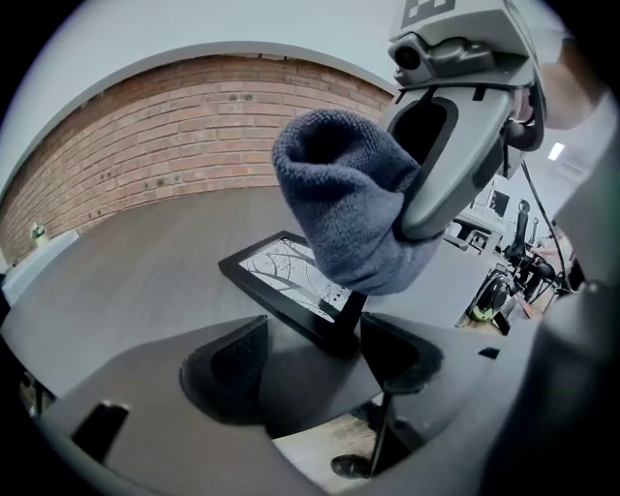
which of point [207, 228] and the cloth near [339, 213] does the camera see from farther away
point [207, 228]
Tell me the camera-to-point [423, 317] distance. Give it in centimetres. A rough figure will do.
12
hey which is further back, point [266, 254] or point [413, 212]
point [266, 254]
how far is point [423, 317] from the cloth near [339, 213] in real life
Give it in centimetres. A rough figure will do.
14
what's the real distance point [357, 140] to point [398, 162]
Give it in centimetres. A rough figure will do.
3
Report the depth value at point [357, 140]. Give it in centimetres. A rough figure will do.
6
